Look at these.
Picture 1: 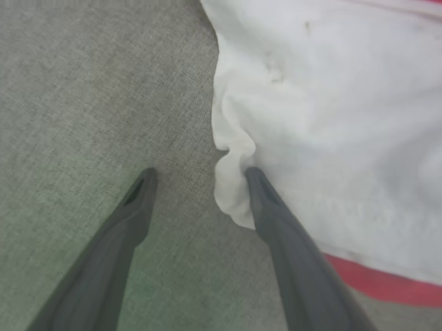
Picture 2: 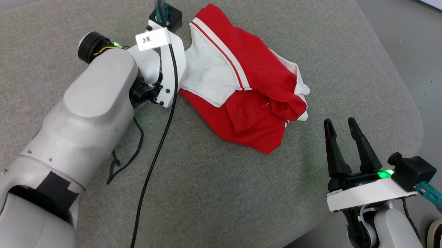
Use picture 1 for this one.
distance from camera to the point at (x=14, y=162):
8.6 centimeters.
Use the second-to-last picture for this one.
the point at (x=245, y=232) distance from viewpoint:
9.7 centimeters.
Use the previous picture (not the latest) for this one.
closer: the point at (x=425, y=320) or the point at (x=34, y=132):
The point at (x=34, y=132).
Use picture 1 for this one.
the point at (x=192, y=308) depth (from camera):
9.4 centimeters.
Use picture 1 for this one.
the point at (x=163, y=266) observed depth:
9.2 centimeters.
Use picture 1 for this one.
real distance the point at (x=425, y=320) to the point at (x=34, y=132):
20.0 centimeters.
